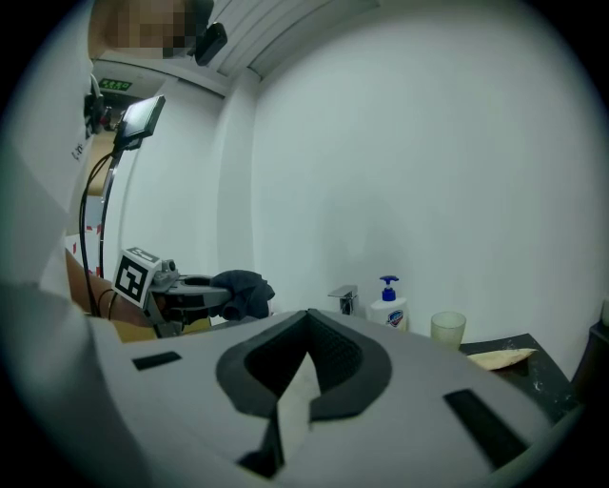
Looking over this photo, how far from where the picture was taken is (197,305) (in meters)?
0.178

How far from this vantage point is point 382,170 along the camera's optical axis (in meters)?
0.383

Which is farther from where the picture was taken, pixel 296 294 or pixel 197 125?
pixel 197 125

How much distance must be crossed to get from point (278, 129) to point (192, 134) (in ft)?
2.523

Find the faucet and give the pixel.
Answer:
(343, 297)

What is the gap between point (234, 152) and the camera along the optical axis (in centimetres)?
74.9

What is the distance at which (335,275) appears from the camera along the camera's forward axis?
1.558ft

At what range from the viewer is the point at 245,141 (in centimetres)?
81.0

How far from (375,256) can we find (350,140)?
16.23 inches

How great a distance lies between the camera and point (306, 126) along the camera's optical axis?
1.868 feet

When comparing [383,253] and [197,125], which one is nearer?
[383,253]

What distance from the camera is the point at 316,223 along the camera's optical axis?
20.69 inches

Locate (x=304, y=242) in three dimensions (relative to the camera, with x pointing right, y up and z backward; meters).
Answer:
(-0.006, -0.004, -0.556)

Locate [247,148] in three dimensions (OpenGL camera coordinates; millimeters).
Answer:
(-390, 621, -821)

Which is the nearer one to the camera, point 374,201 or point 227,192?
point 374,201

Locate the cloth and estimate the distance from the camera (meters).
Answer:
[245, 292], 0.223 meters

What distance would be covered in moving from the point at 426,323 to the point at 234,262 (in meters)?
0.806

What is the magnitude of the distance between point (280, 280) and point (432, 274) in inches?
22.39

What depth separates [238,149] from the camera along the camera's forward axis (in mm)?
771
